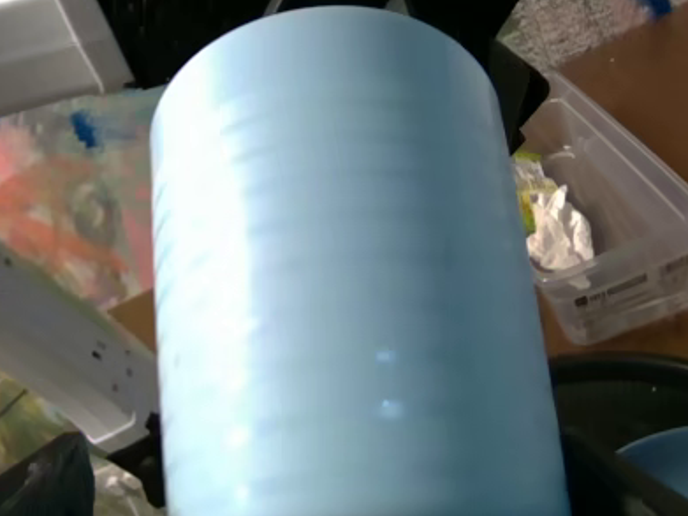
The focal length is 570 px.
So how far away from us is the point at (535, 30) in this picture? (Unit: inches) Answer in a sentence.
I'd estimate 33.0 inches.
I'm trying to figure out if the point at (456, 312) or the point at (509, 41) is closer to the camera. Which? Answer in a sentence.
Pretty sure it's the point at (456, 312).
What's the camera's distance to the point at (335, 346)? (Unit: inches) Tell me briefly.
Roughly 2.9 inches.
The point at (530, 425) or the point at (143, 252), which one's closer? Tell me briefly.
Looks like the point at (530, 425).
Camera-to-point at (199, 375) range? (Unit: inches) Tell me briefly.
About 3.2 inches.
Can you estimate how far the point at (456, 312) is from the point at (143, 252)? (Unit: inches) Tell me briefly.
About 42.3 inches apart.
